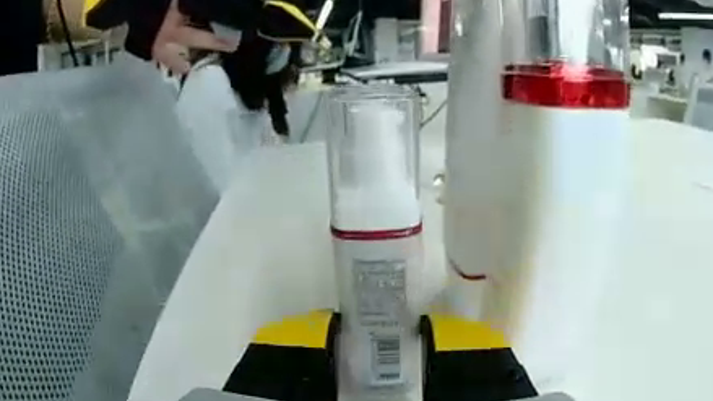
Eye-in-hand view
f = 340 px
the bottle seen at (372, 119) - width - 2.6 centimetres
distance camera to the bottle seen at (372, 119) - 9.0 centimetres
